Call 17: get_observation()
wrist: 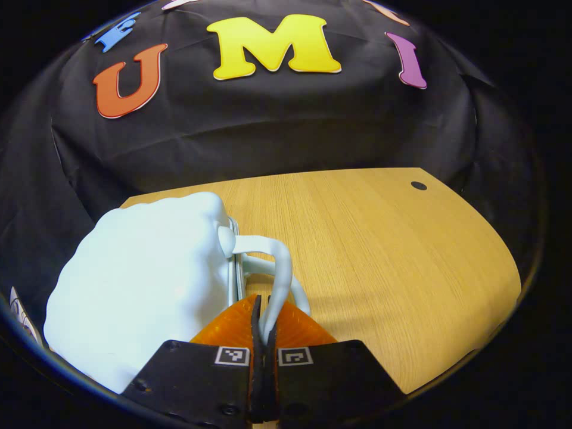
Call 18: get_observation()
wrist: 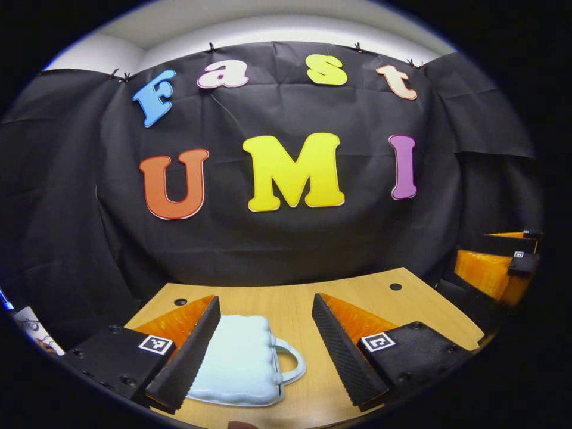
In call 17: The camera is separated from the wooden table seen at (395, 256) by 26 centimeters.
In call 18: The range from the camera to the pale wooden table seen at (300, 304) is 57 centimeters.
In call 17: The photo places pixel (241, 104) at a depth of 41 centimeters.
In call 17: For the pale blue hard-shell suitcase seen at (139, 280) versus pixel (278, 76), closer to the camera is the pale blue hard-shell suitcase seen at (139, 280).
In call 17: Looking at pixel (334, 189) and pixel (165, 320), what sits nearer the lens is pixel (165, 320).
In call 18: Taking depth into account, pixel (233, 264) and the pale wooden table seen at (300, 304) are 30 centimeters apart.
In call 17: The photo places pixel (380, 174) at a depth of 53 centimeters.
